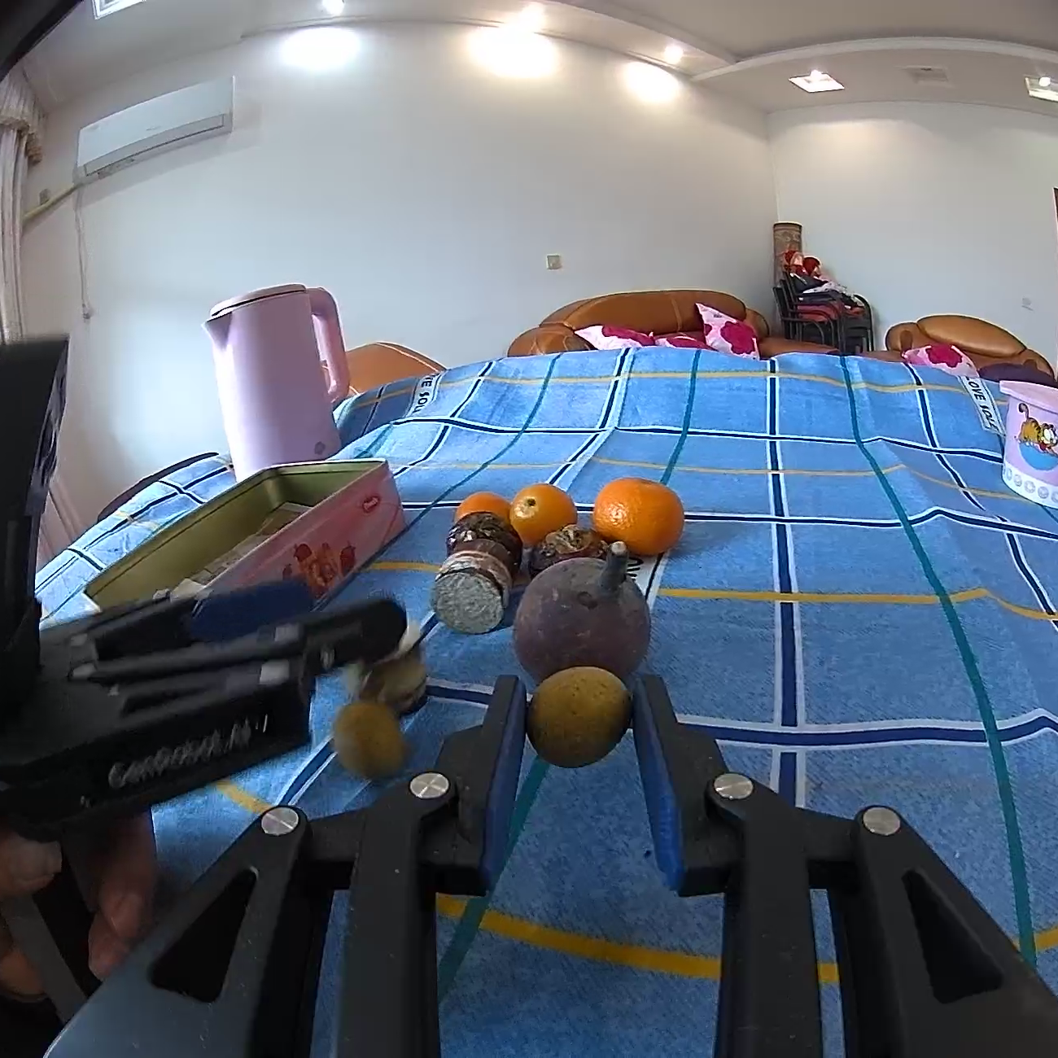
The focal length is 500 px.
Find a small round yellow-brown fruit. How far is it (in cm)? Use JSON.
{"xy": [579, 710], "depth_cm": 11.3}
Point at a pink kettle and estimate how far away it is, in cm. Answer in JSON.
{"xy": [273, 339], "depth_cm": 41.7}
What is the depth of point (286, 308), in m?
0.419
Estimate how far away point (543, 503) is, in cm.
25.5
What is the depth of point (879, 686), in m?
0.153
